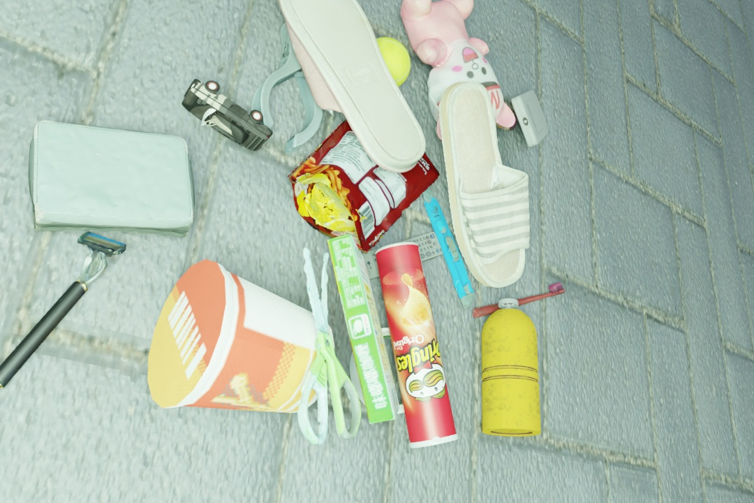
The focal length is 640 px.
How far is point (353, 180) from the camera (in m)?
0.72
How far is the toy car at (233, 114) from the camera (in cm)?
65.9
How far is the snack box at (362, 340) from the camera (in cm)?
62.3
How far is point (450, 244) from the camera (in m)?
0.82
